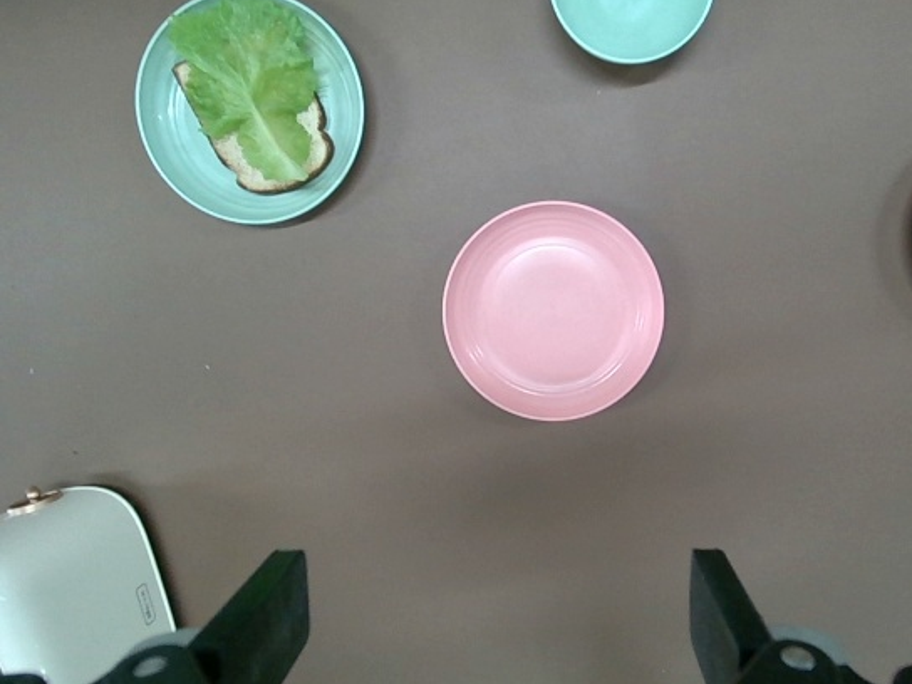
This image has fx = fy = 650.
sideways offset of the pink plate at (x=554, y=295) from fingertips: 0.8in right
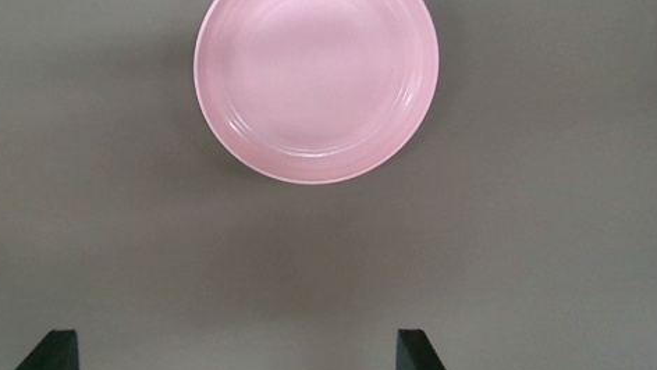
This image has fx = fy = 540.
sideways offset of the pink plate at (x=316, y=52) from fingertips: 1.8in right
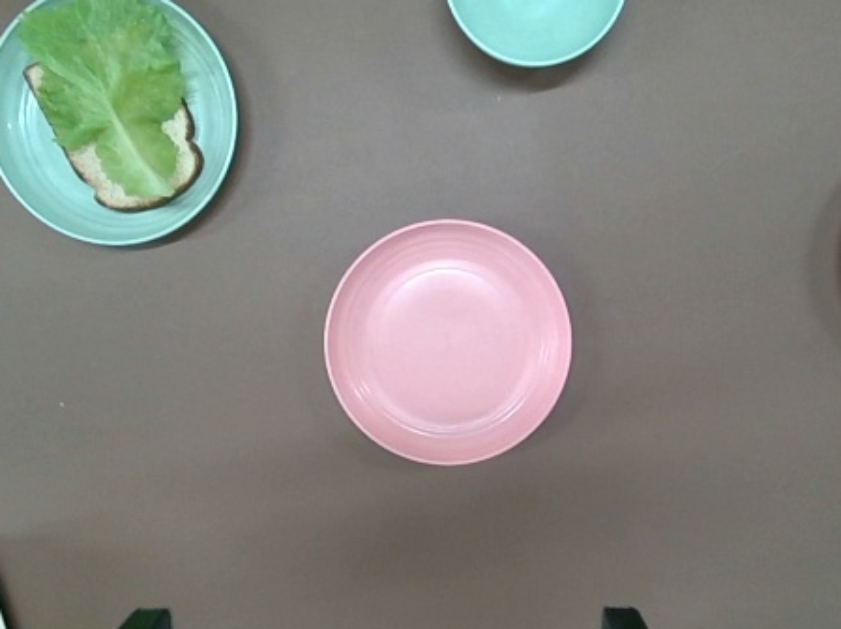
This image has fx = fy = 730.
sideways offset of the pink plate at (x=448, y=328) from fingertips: 0.8in right
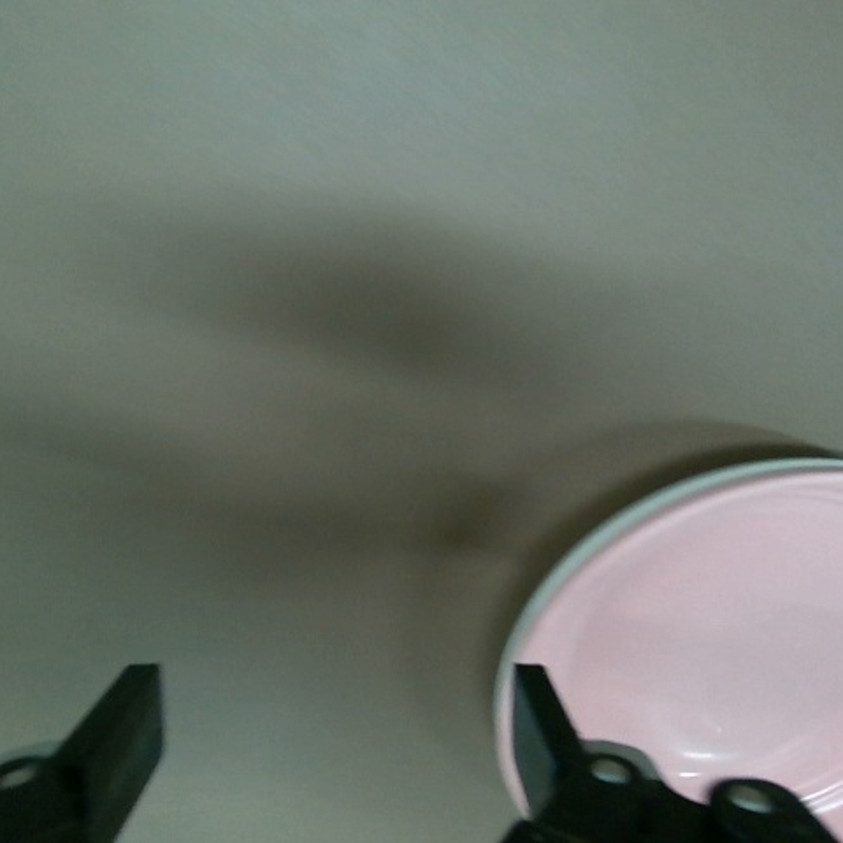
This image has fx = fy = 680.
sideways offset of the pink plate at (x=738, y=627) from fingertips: 5.8in right
